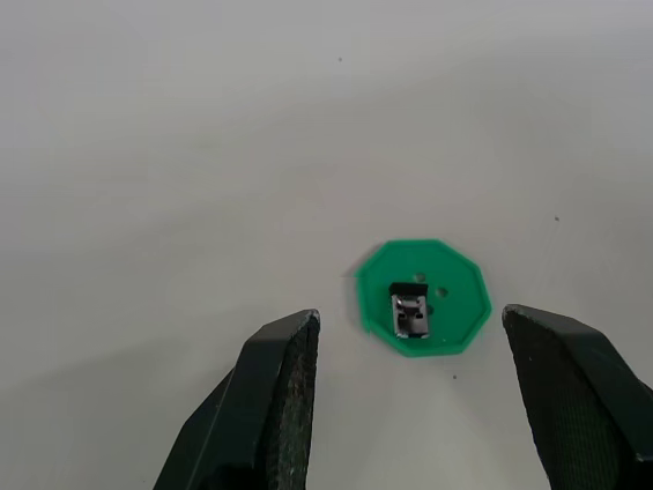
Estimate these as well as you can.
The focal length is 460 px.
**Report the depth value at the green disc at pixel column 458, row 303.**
16.3 centimetres

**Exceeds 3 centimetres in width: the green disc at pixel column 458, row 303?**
Yes

